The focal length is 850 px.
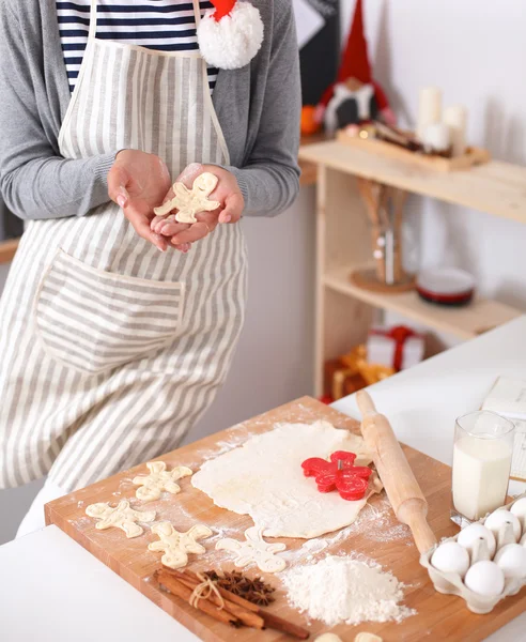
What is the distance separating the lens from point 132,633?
2.93 ft

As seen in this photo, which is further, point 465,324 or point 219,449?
point 465,324

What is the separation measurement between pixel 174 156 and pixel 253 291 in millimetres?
1198

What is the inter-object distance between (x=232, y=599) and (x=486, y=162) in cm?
151

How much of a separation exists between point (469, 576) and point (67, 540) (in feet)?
1.56

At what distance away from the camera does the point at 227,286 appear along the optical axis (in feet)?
4.43

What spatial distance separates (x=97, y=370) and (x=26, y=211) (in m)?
0.26

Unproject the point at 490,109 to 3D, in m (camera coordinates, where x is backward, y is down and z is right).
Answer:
(-2.12, -0.53, 0.57)

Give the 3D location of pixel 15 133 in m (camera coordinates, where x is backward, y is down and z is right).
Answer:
(-1.22, -0.27, -0.36)

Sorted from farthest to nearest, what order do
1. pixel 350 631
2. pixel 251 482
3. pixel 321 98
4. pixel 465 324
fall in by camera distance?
pixel 321 98, pixel 465 324, pixel 251 482, pixel 350 631

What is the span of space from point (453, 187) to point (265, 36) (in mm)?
817

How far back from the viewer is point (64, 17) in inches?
45.9

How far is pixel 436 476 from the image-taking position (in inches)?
44.0

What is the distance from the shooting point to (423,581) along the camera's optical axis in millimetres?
926

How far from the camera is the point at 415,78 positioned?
2.30m

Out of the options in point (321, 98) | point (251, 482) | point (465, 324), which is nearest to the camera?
point (251, 482)

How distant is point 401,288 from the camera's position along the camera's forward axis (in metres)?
2.31

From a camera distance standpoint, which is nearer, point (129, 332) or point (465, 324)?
point (129, 332)

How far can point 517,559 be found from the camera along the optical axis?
0.89 metres

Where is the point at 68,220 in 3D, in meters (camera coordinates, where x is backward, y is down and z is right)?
(-1.27, -0.15, -0.29)

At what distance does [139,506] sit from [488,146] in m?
1.49

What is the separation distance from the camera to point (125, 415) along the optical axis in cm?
127

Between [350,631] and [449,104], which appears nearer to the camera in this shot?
[350,631]
